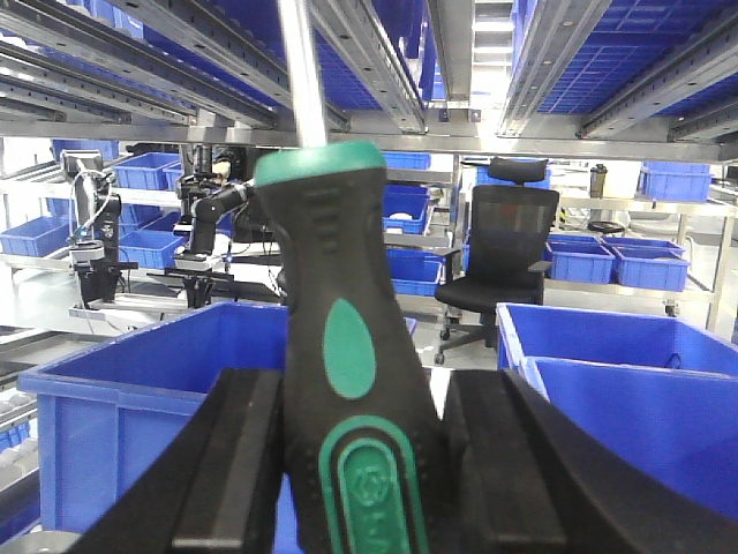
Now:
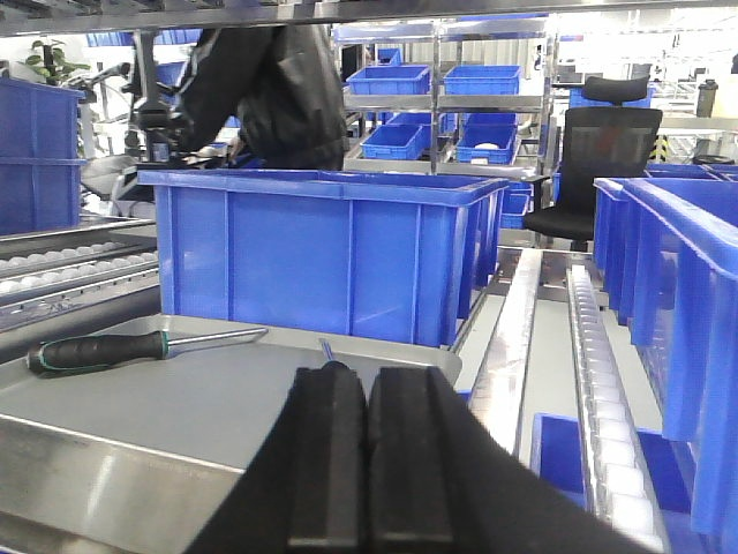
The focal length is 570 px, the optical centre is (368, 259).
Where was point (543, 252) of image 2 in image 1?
[451, 370]
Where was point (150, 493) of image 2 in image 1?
out of view
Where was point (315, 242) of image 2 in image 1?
hidden
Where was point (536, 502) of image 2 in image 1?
on the gripper
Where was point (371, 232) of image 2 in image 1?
hidden
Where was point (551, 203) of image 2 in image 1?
[462, 273]
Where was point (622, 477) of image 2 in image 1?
out of view
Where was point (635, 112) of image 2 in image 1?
[536, 192]
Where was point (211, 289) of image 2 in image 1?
[98, 501]
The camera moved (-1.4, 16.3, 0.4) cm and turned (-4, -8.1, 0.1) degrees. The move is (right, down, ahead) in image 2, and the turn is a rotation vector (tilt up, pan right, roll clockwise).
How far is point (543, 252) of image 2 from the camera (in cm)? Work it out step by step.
In image 1: (451, 370)
Lens distortion: small
Without the rotation = (451, 370) rotated by (4, 8.1, -0.1) degrees = (534, 332)
Shift in y = 332 − 252 = 80 px
Pixels from centre = 332 − 259 = 73 px
Depth = (focal length × move down − pixels from centre × move ahead) / shift = (570 × 16.3 − 73 × 0.4) / 80 = (9291 − 29.2) / 80 = 9261.8 / 80 = 115.8 cm
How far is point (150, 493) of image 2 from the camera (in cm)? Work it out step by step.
In image 1: out of view, so can't triangulate
Depth by eye ≈ 30.7 cm
